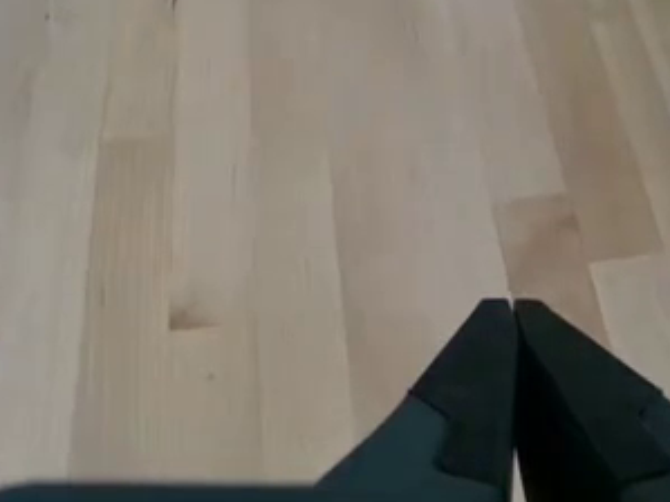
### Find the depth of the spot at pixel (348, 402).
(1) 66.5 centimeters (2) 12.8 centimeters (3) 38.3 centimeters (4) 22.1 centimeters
3

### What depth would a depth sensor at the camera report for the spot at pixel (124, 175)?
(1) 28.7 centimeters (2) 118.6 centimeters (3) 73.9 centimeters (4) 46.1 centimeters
4

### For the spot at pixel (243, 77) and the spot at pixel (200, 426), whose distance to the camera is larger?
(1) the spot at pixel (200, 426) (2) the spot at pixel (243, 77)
2

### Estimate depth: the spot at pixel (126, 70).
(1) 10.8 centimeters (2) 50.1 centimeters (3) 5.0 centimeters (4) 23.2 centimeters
2

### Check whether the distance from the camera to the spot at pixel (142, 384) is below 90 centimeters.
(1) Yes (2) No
1

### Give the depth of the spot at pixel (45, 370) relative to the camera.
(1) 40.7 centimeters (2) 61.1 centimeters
1

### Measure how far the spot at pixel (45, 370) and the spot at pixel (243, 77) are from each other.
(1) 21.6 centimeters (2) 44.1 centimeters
1

